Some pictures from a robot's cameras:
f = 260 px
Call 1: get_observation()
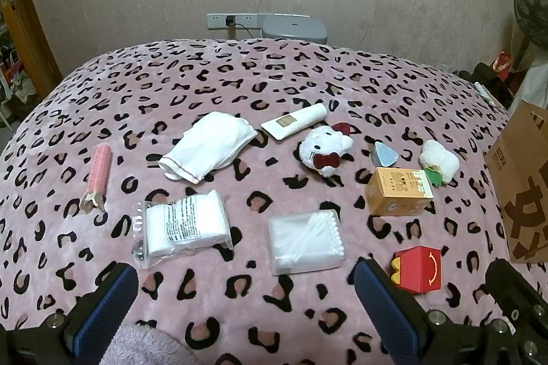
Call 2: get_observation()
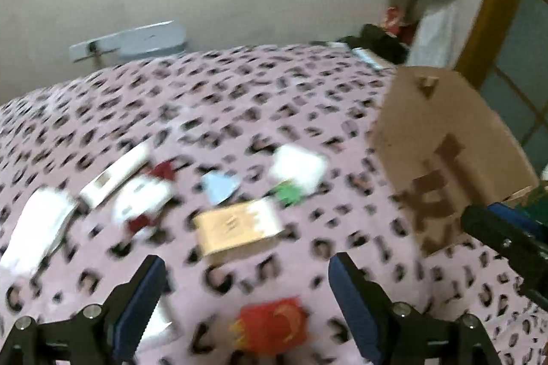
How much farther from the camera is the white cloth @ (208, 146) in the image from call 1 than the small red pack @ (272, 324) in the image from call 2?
0.12m.
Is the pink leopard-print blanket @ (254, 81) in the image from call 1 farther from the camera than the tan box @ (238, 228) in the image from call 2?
Yes.
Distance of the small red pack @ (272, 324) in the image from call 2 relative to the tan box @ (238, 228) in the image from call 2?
Roughly 0.10m.
